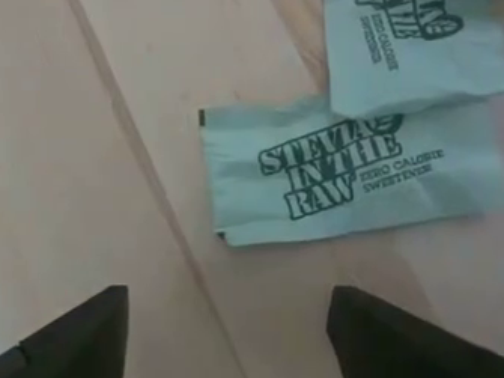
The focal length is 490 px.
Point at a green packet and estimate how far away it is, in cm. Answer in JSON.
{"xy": [321, 176], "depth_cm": 10.6}
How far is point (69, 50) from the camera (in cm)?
12.5
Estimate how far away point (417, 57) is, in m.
0.103
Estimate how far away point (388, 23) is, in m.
0.105
